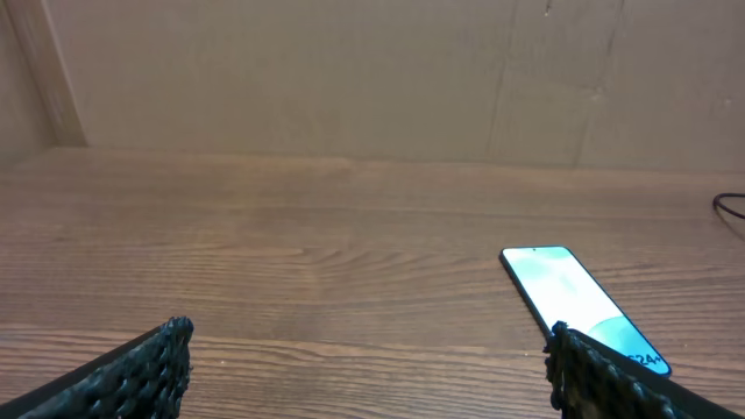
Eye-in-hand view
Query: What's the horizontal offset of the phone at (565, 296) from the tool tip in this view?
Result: About 17.3 centimetres to the right, I think.
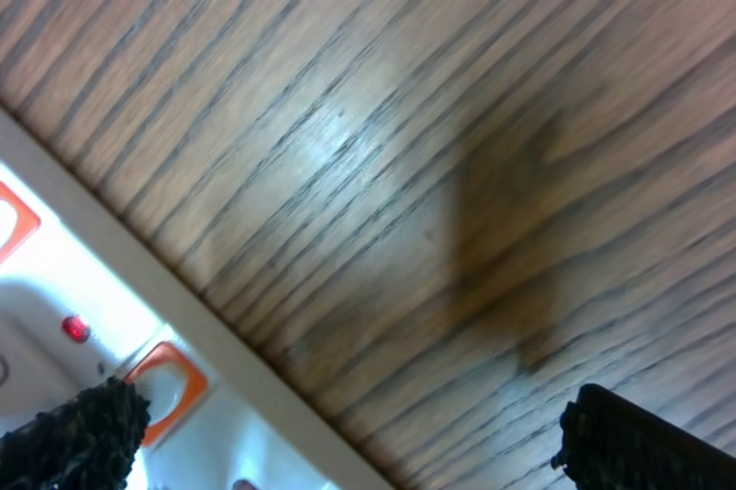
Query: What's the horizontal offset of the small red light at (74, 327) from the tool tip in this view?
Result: About 6.4 centimetres to the left, I think.
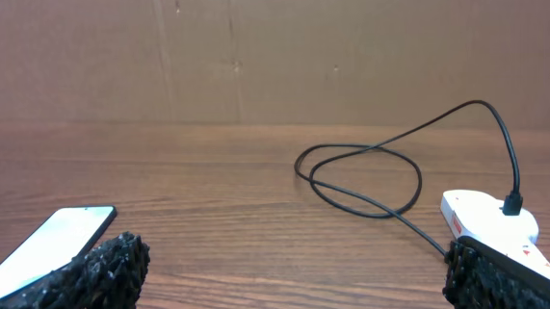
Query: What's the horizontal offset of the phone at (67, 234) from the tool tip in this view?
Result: About 26.6 centimetres to the left, I think.
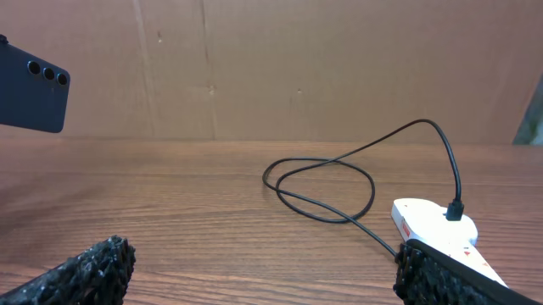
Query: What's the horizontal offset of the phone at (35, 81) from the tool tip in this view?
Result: About 24.3 centimetres to the left, I think.
